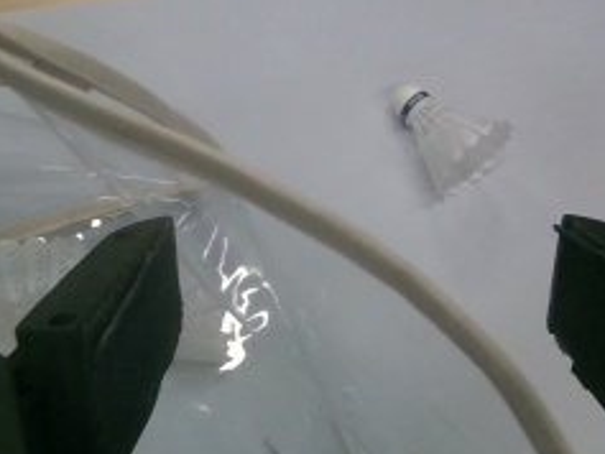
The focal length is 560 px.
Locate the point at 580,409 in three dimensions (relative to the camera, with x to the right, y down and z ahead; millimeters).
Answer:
(175, 115, 346)

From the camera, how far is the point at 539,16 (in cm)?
48.3

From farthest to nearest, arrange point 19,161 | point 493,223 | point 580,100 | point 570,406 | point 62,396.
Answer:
point 580,100 > point 493,223 > point 570,406 > point 19,161 > point 62,396

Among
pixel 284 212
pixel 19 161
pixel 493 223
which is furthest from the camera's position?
pixel 493 223

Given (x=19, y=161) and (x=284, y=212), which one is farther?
(x=19, y=161)

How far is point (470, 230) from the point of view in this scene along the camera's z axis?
0.376 meters

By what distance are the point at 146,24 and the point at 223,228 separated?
0.153m

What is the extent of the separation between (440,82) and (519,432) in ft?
0.826

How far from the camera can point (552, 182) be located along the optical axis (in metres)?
0.413

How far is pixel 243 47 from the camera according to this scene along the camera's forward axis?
0.382m

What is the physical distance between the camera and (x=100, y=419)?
0.224ft

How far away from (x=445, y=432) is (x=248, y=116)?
228mm

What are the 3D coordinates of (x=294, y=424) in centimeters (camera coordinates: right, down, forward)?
(-0.4, 10.5, 29.5)

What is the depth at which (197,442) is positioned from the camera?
28.0 centimetres

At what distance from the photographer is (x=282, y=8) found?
40.5 centimetres

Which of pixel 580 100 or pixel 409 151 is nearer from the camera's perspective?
pixel 409 151

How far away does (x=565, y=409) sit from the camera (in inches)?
13.49

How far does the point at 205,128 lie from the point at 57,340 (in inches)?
11.72

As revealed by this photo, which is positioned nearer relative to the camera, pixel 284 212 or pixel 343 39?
pixel 284 212

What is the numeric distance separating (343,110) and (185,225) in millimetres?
140

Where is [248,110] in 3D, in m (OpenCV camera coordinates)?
(-0.035, -0.077, 0.364)

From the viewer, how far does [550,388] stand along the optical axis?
0.346 m

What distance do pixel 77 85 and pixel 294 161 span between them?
18.7 cm
